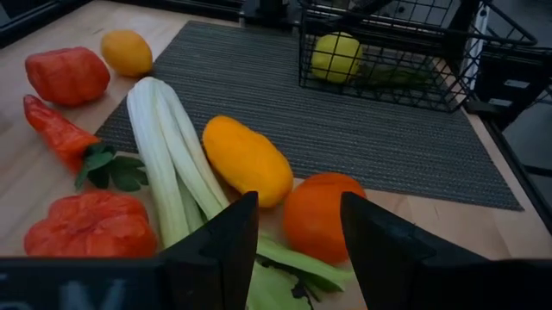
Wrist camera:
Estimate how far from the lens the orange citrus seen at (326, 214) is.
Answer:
20.4 centimetres
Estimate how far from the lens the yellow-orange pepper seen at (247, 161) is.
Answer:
25.3 centimetres
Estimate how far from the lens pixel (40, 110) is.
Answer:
29.5 centimetres
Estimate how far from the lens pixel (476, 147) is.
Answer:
37.7 centimetres
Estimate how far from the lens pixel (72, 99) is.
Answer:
32.0 centimetres
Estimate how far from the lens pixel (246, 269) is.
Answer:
8.2 centimetres
